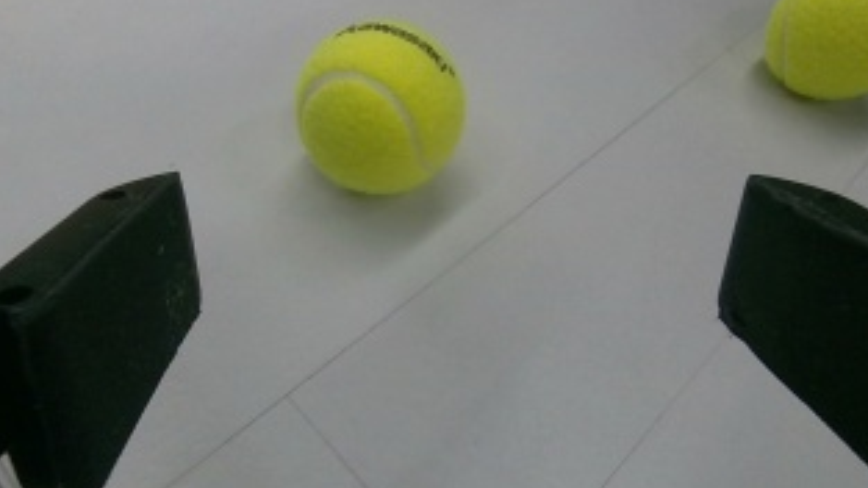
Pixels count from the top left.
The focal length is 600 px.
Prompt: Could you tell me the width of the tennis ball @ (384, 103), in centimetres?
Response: 6.1 centimeters

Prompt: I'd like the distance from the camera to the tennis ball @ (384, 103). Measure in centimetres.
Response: 20.6 centimeters

